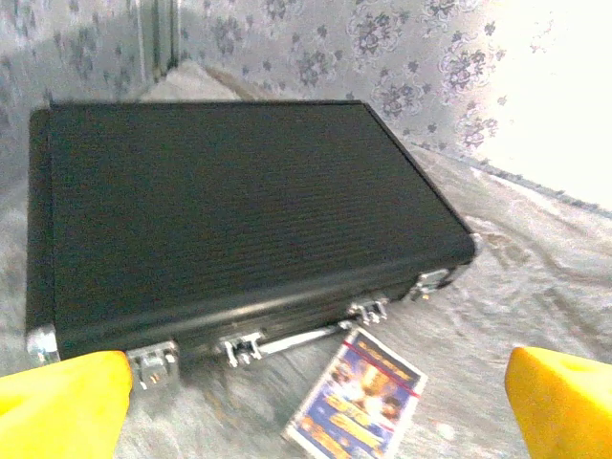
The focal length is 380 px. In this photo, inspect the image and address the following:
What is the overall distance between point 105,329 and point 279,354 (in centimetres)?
12.1

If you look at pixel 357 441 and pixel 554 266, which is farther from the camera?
pixel 554 266

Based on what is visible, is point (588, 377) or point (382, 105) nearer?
point (588, 377)

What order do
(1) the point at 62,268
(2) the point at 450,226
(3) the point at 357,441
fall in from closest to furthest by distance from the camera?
(1) the point at 62,268 < (3) the point at 357,441 < (2) the point at 450,226

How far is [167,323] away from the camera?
189mm

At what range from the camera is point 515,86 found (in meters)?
0.427

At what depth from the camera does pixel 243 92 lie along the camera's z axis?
18.07 inches

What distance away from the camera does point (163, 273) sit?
0.204 meters

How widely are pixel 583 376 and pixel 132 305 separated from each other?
18.4 centimetres

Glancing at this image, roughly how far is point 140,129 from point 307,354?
0.674 feet

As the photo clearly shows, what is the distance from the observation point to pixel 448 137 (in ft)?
1.605

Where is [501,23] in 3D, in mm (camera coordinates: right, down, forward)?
(200, -217, 389)

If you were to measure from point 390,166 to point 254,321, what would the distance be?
7.23 inches

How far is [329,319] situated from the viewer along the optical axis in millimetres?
264

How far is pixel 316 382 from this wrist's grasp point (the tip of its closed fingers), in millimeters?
179

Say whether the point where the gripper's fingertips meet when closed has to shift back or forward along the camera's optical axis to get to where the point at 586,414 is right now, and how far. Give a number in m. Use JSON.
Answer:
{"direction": "back", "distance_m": 0.025}

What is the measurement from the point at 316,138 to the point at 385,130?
77mm

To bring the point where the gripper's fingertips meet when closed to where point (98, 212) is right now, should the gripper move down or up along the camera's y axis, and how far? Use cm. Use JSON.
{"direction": "up", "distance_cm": 4.5}

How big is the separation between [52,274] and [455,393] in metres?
0.276

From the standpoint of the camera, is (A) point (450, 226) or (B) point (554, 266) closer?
(A) point (450, 226)

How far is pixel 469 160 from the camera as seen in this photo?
0.504 meters

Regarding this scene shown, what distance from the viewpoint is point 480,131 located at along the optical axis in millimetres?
473

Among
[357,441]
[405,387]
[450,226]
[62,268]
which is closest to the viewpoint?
[62,268]

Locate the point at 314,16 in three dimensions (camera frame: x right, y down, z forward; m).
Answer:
(0.004, -0.245, 0.428)

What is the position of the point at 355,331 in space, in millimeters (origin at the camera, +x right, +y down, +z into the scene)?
(32, 73, 270)

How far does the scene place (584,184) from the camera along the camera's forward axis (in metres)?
0.488

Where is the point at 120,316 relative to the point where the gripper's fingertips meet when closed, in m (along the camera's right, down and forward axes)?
(-0.094, 0.007, 0.089)
